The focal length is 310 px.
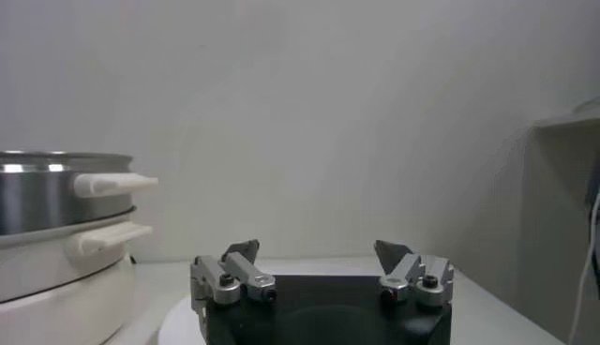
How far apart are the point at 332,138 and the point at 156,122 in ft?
1.253

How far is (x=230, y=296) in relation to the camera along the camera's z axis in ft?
0.455

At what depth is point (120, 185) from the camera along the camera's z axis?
338 mm

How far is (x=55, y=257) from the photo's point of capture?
0.305 m

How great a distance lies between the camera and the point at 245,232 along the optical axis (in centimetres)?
67.9

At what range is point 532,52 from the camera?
0.703m

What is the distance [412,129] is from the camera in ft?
2.280

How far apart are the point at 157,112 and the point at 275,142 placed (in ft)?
0.847

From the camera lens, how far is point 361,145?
2.257ft

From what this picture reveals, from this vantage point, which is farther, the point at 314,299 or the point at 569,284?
the point at 569,284

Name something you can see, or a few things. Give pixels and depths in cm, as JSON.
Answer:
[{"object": "steamer", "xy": [47, 191], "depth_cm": 29.6}]

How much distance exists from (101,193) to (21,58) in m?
0.544

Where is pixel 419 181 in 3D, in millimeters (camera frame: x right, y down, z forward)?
(267, 17, 705)

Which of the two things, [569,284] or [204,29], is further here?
[569,284]

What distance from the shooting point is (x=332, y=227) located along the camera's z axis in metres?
0.696

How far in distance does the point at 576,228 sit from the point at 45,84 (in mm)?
1259

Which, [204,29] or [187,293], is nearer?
[187,293]

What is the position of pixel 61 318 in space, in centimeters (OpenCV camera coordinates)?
(-24.3, 14.5, 30.6)
